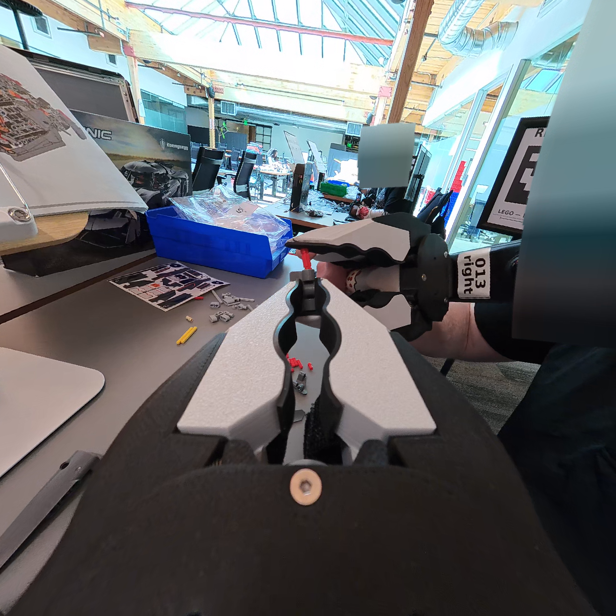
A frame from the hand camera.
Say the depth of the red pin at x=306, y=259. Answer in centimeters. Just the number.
14.9
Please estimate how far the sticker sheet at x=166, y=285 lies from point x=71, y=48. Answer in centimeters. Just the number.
756.8
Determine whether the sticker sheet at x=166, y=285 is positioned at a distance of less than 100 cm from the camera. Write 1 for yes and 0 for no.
1
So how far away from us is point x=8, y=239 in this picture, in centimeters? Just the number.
19.1
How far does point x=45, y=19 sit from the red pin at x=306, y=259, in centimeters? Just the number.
749.8
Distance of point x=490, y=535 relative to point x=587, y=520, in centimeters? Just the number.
27.8
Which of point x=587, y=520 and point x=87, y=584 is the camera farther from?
point x=587, y=520
